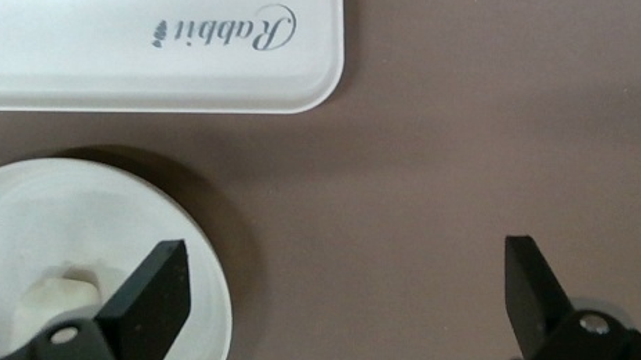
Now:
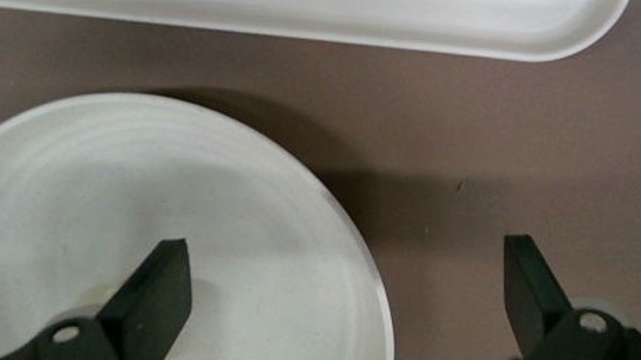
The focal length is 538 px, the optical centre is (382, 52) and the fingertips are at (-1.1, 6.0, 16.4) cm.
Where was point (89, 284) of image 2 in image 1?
[41, 280]
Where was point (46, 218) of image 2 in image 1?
[6, 239]
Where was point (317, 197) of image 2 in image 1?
[178, 211]
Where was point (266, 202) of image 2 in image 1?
[148, 215]
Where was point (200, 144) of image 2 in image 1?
[101, 182]
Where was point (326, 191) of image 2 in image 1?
[179, 208]
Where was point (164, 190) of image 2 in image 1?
[82, 212]
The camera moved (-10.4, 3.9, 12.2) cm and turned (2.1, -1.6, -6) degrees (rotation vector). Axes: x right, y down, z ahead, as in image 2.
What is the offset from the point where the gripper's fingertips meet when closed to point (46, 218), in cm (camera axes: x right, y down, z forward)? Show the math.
Match in image 1: (6, 239)
Lens distortion: too large to triangulate
Estimated depth ≈ 22.4 cm
Right of the camera ≈ -14.2 cm
Down from the camera ≈ 7.0 cm
Offset = (right, down, depth) − fingertips = (-14.2, 7.0, 22.4) − (-1.1, 6.0, 16.4) = (-13.1, 1.0, 6.0) cm
Between the fingers? no
